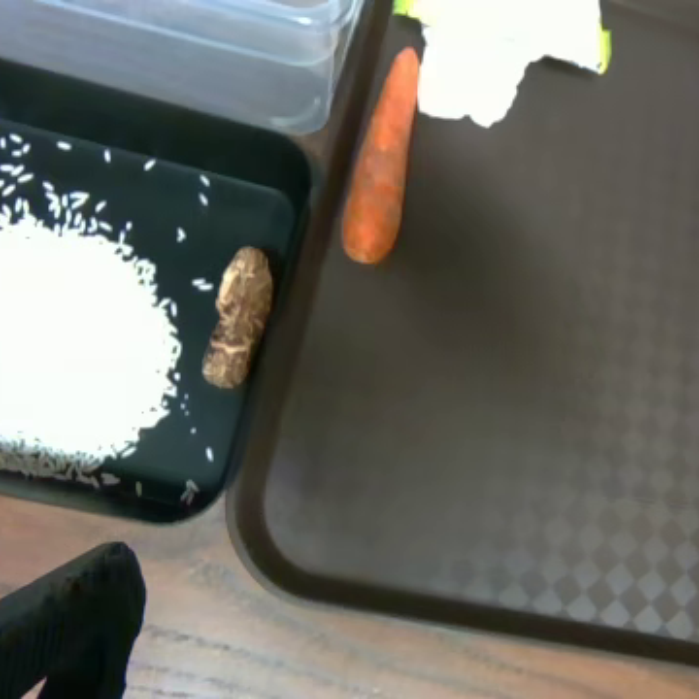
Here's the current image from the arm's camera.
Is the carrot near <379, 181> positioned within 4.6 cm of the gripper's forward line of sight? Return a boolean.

True

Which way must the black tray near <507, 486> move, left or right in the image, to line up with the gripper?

Left.

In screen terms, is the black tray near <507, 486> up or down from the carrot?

Down.

